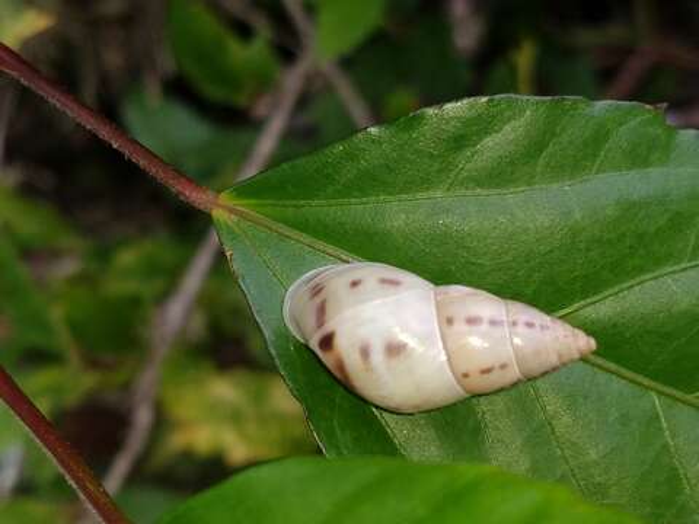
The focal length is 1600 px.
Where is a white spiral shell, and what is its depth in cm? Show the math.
Location: (421, 335)
Edges: (284, 315), (593, 350)
Span in pixels = sqrt((593 - 284)^2 + (350 - 315)^2) = 311 px
Actual span: about 2.5 cm
Distance = focal length * actual span / span in pixels = 1600 * 2.5 / 311 = 12.9 cm
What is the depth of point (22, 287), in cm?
19.4
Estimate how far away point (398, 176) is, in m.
0.131
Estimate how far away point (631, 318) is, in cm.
12.7
